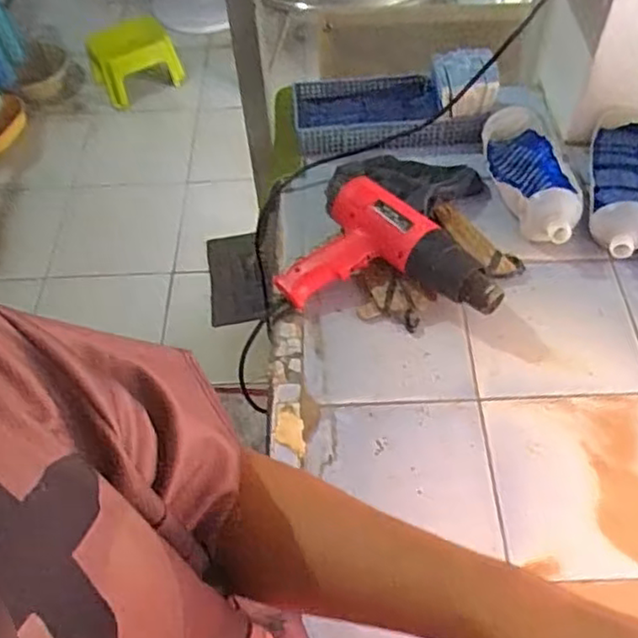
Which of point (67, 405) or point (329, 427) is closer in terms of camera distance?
point (67, 405)

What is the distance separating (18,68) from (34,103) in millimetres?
119

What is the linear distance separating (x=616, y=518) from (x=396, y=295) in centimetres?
34.2

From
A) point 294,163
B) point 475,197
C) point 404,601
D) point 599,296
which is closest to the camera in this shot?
point 404,601

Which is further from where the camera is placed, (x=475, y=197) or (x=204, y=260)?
(x=204, y=260)

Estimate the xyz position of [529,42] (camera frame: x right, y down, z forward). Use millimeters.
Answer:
(329, -432, 1037)

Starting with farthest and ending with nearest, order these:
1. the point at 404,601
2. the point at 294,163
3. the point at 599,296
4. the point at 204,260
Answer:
the point at 204,260
the point at 294,163
the point at 599,296
the point at 404,601

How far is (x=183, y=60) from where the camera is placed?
8.482ft

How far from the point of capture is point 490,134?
961 millimetres

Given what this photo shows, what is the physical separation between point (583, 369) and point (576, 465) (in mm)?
122

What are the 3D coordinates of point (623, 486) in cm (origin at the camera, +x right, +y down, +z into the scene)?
(31.5, 17.4, 68.7)

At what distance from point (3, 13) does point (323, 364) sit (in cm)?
196.6

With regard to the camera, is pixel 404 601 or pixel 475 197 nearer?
pixel 404 601

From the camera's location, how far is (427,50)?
1260 millimetres

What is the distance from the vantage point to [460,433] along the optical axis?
2.408 ft

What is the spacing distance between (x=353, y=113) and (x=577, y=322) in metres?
0.474

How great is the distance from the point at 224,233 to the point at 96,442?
183.0 centimetres

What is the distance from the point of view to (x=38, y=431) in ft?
0.853

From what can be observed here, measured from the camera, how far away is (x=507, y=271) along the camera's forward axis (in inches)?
33.58

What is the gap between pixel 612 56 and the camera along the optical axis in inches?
34.90

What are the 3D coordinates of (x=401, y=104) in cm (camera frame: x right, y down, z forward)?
(12.8, -33.0, 102.3)

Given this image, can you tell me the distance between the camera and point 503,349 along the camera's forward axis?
2.624 feet

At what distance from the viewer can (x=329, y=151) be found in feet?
3.256
